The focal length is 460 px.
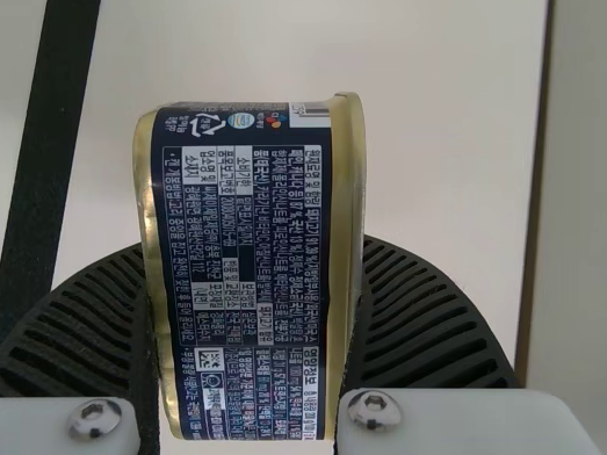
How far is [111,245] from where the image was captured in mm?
243

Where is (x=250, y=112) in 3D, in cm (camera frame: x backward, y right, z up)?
(-9.3, -1.1, 2.3)

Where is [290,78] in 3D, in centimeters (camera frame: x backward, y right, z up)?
(-28.4, -0.8, 9.1)

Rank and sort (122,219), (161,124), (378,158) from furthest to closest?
(378,158) > (122,219) > (161,124)

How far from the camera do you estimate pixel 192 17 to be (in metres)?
0.264

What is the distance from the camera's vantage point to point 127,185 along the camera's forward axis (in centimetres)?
24.8

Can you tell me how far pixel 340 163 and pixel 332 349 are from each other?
0.042 meters

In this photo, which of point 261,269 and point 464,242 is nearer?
point 261,269

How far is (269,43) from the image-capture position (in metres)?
0.280

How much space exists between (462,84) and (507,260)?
0.432 ft

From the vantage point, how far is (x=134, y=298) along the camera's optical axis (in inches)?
3.88

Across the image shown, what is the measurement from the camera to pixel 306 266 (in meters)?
0.096

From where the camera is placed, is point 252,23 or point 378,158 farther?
point 378,158

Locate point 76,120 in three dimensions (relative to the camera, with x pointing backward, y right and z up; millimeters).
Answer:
(-239, -120, 57)

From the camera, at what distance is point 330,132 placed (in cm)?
9.1

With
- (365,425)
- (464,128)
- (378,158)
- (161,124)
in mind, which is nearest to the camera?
(365,425)

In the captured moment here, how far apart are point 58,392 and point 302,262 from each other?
1.99 inches

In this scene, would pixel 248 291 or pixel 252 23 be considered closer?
pixel 248 291

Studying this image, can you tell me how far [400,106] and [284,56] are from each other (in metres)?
0.085

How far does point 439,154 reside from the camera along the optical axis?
0.319 meters

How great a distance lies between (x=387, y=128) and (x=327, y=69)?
5.4 centimetres

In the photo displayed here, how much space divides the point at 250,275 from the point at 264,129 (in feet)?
0.099

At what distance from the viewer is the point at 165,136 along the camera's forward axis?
3.53 inches
